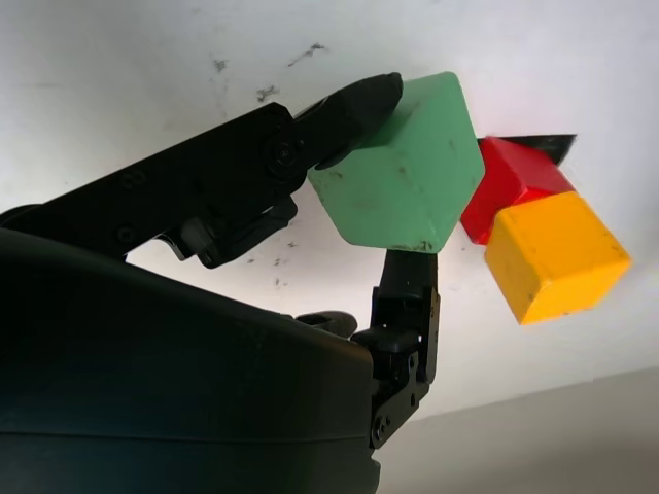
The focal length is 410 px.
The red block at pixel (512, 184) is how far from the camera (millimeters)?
218 millimeters

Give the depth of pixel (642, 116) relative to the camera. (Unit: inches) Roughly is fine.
10 inches

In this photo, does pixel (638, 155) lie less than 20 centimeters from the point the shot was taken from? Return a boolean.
False

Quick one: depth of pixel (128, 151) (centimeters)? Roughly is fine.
20 centimeters

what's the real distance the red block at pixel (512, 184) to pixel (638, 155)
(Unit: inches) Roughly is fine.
6 inches

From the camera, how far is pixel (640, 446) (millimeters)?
1021 millimeters

